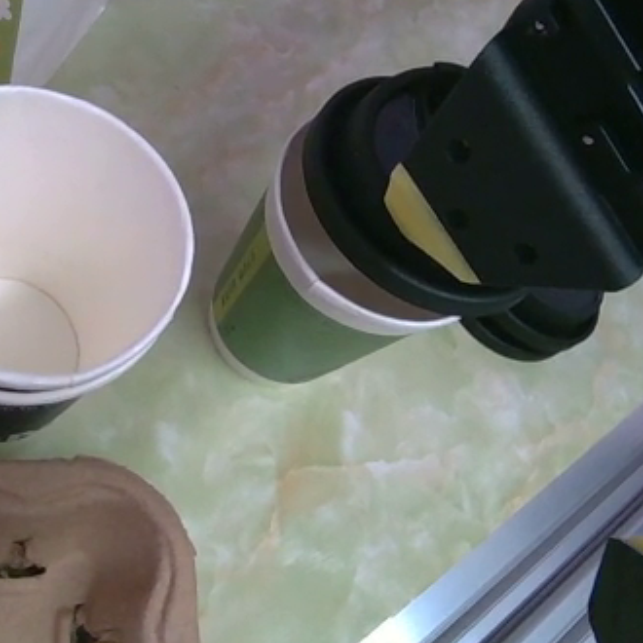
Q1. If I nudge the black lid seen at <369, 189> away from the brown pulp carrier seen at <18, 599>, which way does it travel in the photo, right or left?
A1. Right

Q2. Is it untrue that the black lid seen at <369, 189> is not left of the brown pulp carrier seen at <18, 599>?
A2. No

